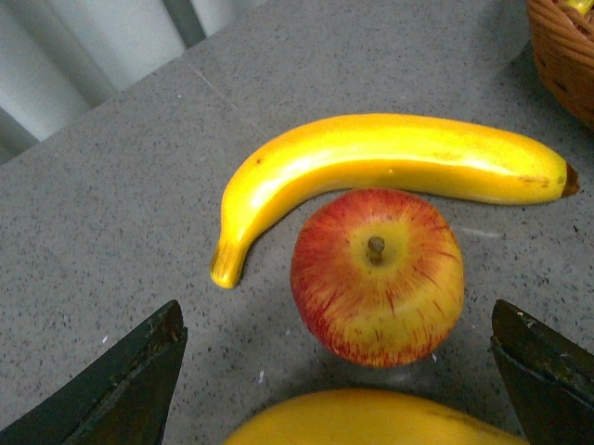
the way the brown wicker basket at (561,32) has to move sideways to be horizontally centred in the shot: left.
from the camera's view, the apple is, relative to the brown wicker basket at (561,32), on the left.
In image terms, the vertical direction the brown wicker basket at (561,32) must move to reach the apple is down.
